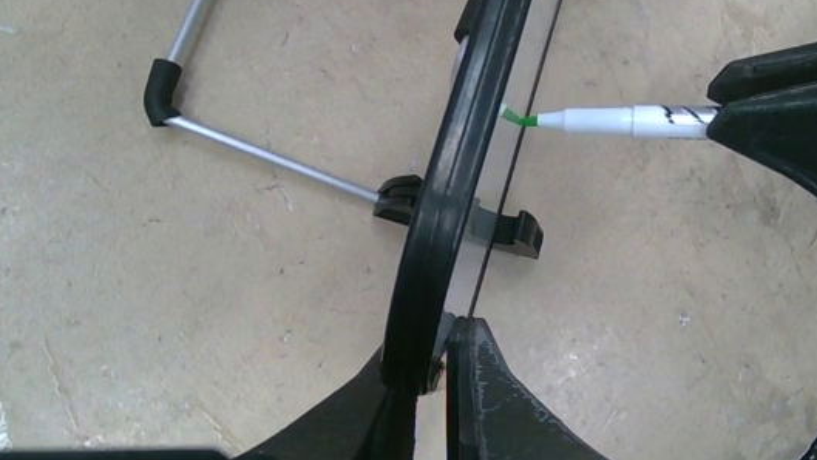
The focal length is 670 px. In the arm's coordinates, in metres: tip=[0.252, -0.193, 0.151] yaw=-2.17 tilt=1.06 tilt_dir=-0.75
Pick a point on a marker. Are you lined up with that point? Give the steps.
Marker: pixel (649, 121)
Going straight down, the gripper lands at: (367, 340)
Offset right in the image ≈ 0.064 m
Offset up in the image ≈ 0.062 m
Image right, in the arm's axes = (cos(yaw), sin(yaw)) = (cos(-2.17), sin(-2.17)) = (-0.564, -0.826)
Image up, in the arm's axes = (-sin(yaw), cos(yaw)) = (0.826, -0.564)
Move = offset right × image right + offset up × image up = 0.064 × (-0.564, -0.826) + 0.062 × (0.826, -0.564) = (0.015, -0.088) m
Goal = tip + move = (0.252, -0.193) + (0.015, -0.088) = (0.267, -0.281) m
Length of the move = √(0.015² + (-0.088)²) = 0.089 m
Lined up (within 0.02 m)? 0.089 ≥ 0.02, so no
